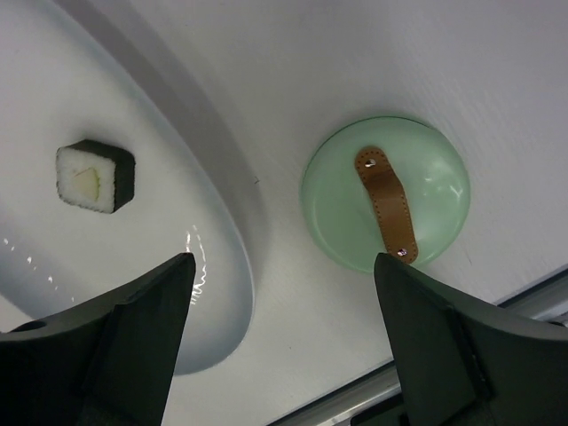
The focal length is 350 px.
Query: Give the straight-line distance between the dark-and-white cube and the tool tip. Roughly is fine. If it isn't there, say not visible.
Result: 0.15 m
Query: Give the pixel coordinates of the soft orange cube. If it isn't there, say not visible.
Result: not visible
